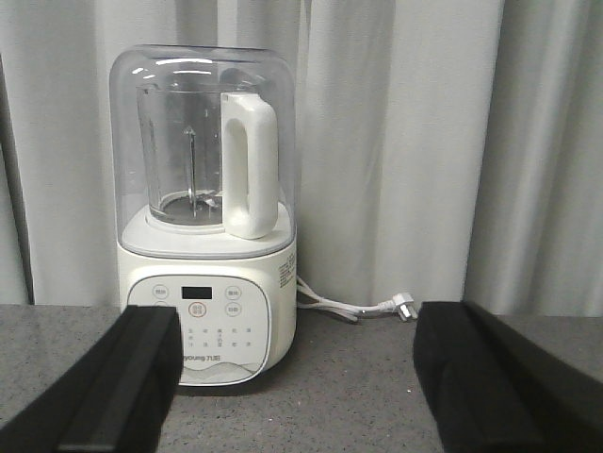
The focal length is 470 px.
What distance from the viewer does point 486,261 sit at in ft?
2.28

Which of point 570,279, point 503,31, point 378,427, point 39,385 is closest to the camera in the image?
point 378,427

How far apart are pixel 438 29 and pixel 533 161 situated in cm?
22.1

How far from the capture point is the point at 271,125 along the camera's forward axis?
1.518ft

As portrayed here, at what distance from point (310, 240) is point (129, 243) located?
0.867 ft

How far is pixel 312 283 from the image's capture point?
27.29 inches

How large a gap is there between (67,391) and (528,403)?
0.08m

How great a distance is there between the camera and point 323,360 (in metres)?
0.58

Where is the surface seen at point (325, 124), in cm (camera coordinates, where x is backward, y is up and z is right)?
(-61.8, 11.5, 3.1)

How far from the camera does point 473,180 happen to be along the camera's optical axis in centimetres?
63.8

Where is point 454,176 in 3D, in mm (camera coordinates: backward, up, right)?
(-640, 47, 208)

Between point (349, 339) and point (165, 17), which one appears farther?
point (349, 339)

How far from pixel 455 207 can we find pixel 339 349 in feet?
0.82

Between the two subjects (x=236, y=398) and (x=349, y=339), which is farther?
(x=349, y=339)

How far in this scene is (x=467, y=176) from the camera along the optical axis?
2.088 feet

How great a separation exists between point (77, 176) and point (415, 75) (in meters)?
0.47

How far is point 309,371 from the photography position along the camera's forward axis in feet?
1.84

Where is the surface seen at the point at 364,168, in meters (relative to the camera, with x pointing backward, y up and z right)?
(-0.646, 0.059, 0.086)

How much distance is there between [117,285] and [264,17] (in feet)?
1.42

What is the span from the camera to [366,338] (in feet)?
2.07

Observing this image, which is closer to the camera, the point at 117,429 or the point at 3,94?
the point at 117,429

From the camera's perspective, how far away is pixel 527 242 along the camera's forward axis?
2.231 ft

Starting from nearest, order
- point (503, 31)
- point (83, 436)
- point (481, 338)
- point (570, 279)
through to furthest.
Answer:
1. point (83, 436)
2. point (481, 338)
3. point (503, 31)
4. point (570, 279)
